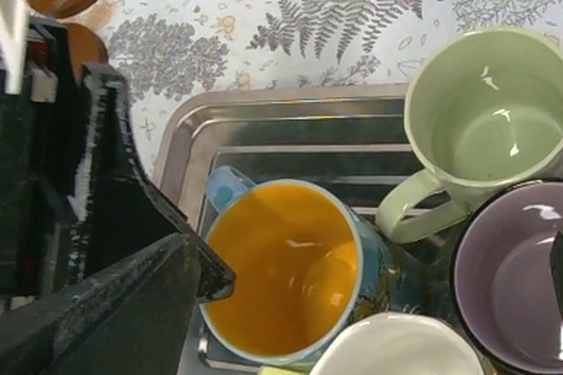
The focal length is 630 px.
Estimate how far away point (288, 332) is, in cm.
34.2
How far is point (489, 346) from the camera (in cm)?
27.3
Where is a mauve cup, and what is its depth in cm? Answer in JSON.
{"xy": [505, 303], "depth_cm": 29.7}
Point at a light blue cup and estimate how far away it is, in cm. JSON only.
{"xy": [282, 215], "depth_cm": 32.3}
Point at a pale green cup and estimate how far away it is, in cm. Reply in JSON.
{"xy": [492, 98], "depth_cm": 38.1}
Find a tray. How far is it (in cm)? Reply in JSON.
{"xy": [322, 135], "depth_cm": 44.1}
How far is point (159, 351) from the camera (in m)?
0.12
